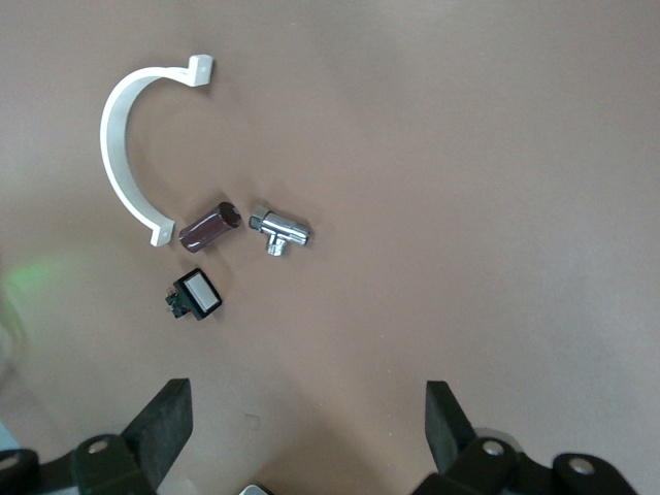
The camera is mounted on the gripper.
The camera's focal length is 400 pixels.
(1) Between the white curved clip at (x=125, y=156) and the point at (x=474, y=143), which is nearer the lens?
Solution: The point at (x=474, y=143).
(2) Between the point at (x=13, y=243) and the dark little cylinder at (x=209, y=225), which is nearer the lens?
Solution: The dark little cylinder at (x=209, y=225).
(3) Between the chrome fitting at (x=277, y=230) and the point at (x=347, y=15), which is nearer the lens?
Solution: The point at (x=347, y=15).
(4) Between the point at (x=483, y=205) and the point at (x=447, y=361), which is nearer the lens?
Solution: The point at (x=483, y=205).
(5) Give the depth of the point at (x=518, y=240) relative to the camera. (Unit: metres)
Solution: 0.341 meters.
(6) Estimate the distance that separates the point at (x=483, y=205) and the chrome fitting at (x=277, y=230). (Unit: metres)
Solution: ~0.187 meters
